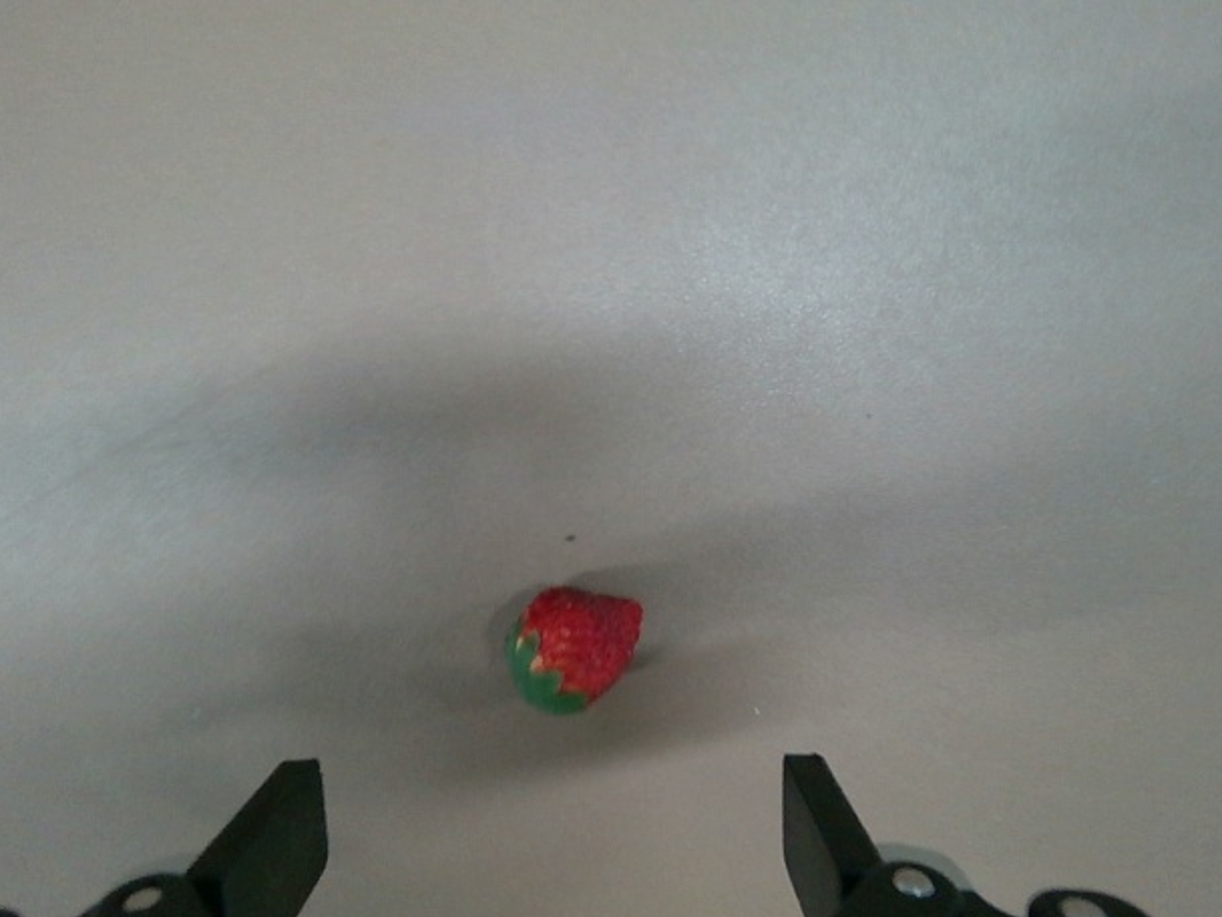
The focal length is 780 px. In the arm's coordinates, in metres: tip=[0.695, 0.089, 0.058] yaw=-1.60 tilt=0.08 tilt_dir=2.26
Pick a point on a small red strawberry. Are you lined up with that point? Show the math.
Small red strawberry: at (571, 642)
Going straight down, the gripper lands at: (571, 691)
Gap right in the image ≈ 0.001 m
Gap up in the image ≈ 0.013 m
Image right, in the arm's axes = (cos(yaw), sin(yaw)) = (cos(-1.60), sin(-1.60)) = (-0.029, -1.000)
Image up, in the arm's axes = (-sin(yaw), cos(yaw)) = (1.000, -0.029)
Move = gap right × image right + gap up × image up = 0.001 × (-0.029, -1.000) + 0.013 × (1.000, -0.029) = (0.013, -0.001) m
Goal = tip + move = (0.695, 0.089) + (0.013, -0.001) = (0.708, 0.088) m
Distance to move = √(0.013² + (-0.001)²) = 0.013 m
Lined up (within 0.02 m)? 0.013 < 0.02, so yes
